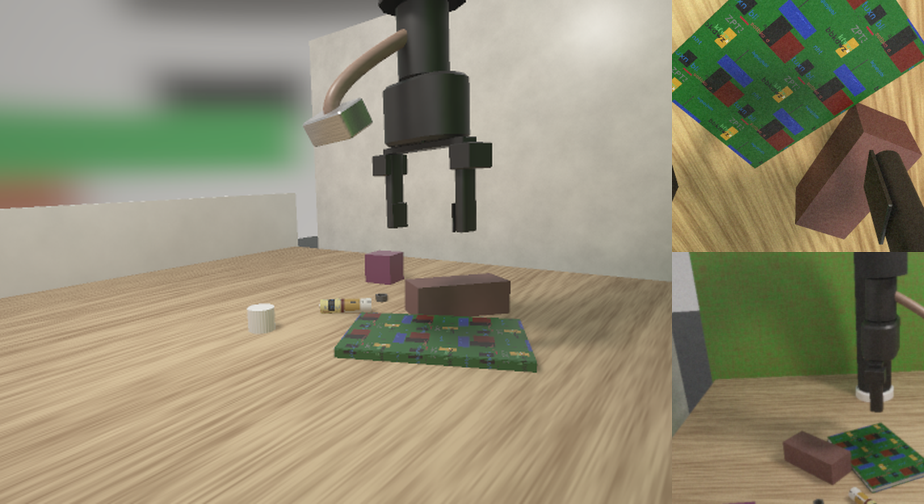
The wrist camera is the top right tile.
| the block near x=844, y=168 left-right relation to gripper | right |
| the book near x=793, y=45 left/right from fingers | right: 1.0cm |
| vertical fingertip jog to the book near x=793, y=45 in wrist frame | up: 1.1cm |
| the book near x=793, y=45 depth along approach from the gripper tips | 10.7cm |
